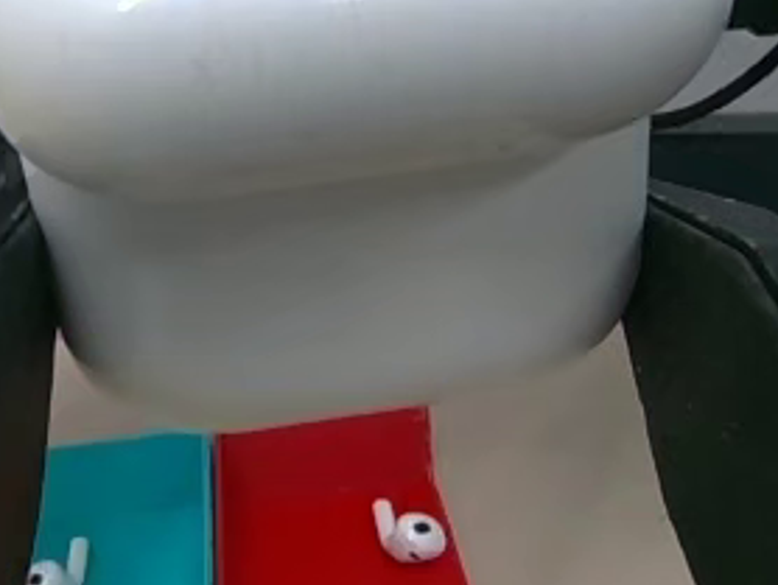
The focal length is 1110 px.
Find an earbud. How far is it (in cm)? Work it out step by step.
Pixel: (412, 538)
Endpoints: (375, 524), (444, 548)
Apparent size = sqrt((444 - 375)^2 + (548 - 524)^2) = 73 px
True size ≈ 2.2 cm
Depth = focal length * true size / apparent size = 1110 * 2.2 / 73 = 33.5 cm
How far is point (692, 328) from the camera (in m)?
0.083
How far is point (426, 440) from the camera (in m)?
0.357
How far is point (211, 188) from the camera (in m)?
0.077
